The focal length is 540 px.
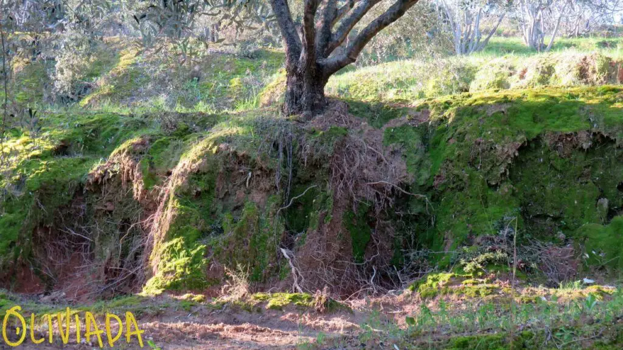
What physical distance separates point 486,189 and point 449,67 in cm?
464

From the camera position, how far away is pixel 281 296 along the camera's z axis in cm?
639

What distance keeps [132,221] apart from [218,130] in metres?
1.88

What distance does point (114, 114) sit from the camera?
32.9 ft

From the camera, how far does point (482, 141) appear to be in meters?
7.91

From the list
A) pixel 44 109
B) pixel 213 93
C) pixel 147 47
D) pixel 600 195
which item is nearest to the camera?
pixel 147 47

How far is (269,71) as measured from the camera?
51.2 feet

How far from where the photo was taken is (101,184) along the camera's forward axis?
8.51 meters

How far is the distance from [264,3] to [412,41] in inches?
295

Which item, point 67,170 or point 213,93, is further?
point 213,93

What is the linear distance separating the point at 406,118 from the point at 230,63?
8497 millimetres

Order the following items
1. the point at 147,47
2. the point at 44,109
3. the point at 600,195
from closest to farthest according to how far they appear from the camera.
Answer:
the point at 147,47, the point at 600,195, the point at 44,109

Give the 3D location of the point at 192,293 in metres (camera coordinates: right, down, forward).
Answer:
(-1.47, 1.46, 6.72)

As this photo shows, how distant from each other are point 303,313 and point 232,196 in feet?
7.68

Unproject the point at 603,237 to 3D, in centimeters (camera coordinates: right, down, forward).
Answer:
(366, 79, 681)

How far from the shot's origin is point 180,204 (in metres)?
7.51

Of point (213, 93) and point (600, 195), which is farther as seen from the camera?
point (213, 93)

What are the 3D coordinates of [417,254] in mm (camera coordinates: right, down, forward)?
(1488, 1123, 7656)

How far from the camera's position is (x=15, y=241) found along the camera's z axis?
7914mm

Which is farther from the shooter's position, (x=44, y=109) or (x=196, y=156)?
(x=44, y=109)

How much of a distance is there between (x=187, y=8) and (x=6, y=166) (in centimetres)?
341

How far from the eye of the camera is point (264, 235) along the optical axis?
731 centimetres

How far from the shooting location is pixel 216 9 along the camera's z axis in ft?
37.2
